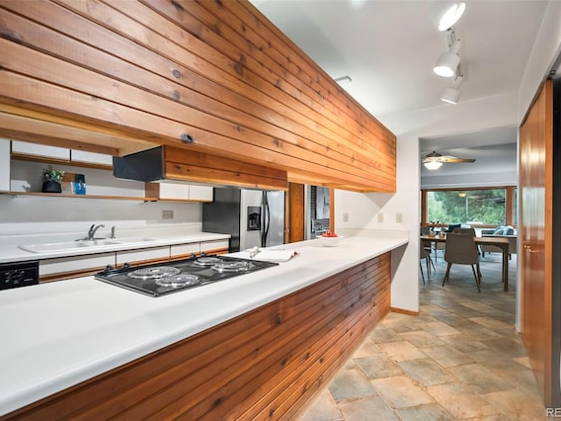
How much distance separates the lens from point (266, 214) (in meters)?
4.20

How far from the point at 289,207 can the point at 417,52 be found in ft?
11.4

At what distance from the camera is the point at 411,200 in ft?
11.0

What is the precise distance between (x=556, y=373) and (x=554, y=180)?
118 cm

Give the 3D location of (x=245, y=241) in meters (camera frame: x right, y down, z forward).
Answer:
(-0.46, 0.42, 3.93)

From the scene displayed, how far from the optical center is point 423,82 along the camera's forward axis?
268 cm

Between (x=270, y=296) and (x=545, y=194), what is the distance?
69.7 inches

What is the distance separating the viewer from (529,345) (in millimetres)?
2250

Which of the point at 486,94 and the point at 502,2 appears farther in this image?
the point at 486,94

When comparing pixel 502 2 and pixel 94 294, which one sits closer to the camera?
pixel 94 294

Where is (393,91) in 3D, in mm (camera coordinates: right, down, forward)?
(1160, -1216, 2905)

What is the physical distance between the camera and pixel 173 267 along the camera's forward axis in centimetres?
164

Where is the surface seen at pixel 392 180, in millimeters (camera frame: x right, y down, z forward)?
(1309, -350, 3306)

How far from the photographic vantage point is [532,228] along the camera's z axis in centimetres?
209

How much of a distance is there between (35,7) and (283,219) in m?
3.98

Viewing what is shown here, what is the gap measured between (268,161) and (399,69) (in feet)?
5.85

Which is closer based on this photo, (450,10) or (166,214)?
(450,10)

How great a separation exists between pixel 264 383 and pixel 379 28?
2.26 meters

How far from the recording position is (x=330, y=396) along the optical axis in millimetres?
1918

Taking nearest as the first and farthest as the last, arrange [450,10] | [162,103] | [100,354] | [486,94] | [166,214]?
[100,354] < [162,103] < [450,10] < [486,94] < [166,214]

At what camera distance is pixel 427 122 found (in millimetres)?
3303

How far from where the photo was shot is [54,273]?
92.1 inches

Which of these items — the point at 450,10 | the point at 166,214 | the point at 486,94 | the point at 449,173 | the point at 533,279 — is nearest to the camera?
the point at 450,10
